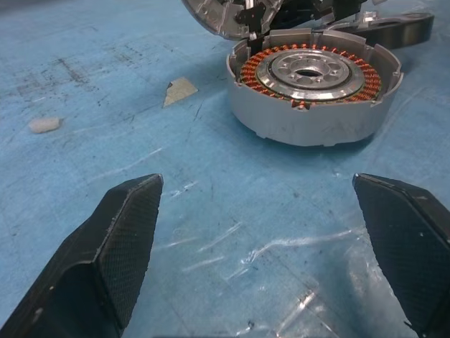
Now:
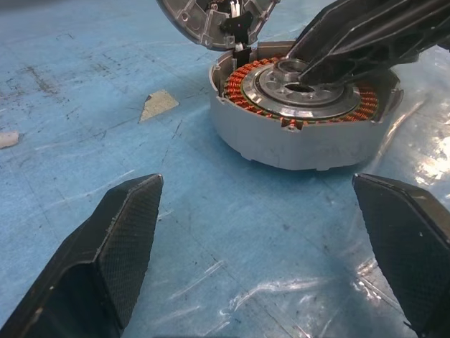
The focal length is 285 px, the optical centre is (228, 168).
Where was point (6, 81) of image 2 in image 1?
[41, 73]
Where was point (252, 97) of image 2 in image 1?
[265, 82]
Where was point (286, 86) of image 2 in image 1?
[296, 72]
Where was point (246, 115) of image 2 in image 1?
[260, 98]
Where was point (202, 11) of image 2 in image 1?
[219, 4]
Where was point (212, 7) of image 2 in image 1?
[228, 0]
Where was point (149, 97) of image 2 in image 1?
[170, 84]
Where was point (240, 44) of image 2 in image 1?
[253, 34]
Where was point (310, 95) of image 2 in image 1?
[318, 79]
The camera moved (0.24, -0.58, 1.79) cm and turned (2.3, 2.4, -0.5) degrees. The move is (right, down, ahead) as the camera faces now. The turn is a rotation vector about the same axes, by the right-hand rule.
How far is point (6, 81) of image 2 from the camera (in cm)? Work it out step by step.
In image 1: (41, 73)
Lens distortion: small
Without the rotation = (41, 73) rotated by (-2.3, -2.4, 0.5) degrees = (27, 81)
Disparity in x = 27 - 6 = 21 px
Pixels from centre = 27 - 228 = -201 px
Depth = (focal length * move right - pixels from centre * move ahead) / disparity = (285 * 0.24 - (-201) * 1.79) / 21 = (68.4 - (-359.79)) / 21 = 428.19 / 21 = 20.4 cm
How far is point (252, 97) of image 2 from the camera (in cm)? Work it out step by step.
In image 1: (265, 82)
Lens distortion: small
Without the rotation = (265, 82) rotated by (-2.3, -2.4, 0.5) degrees = (253, 95)
Disparity in y = 95 - 97 = -2 px, too small to triangulate
Depth by eye: about 13.5 cm
